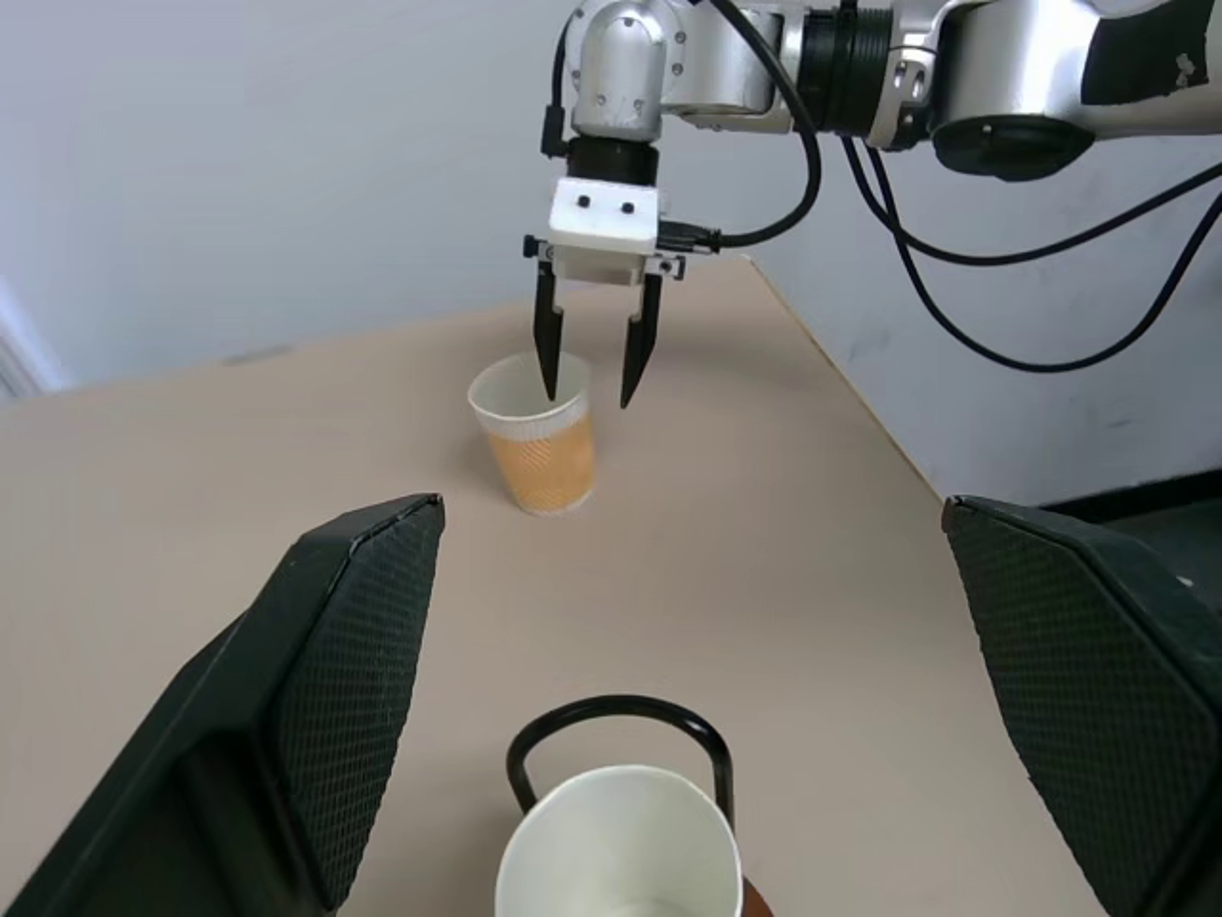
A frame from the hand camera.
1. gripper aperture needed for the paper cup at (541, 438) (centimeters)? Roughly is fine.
6 cm.
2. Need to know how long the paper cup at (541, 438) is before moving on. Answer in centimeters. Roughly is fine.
10 cm.
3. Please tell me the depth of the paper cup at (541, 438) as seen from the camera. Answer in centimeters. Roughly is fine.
42 cm.
